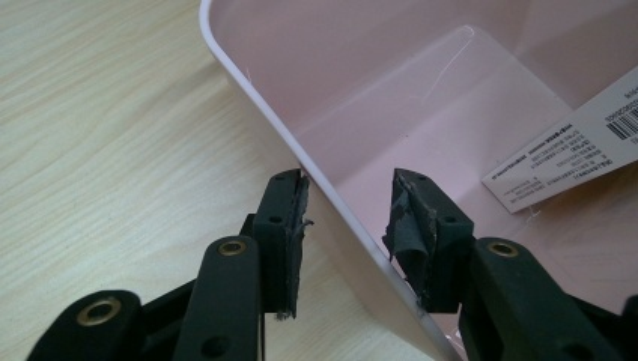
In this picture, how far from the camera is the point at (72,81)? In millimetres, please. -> about 243 millimetres
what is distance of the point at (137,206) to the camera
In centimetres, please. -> about 21.3 centimetres
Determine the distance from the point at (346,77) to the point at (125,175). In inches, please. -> about 6.5 inches
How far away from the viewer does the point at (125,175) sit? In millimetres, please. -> about 220 millimetres
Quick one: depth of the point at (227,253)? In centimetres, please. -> about 6.9 centimetres
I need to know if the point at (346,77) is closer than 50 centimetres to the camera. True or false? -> true
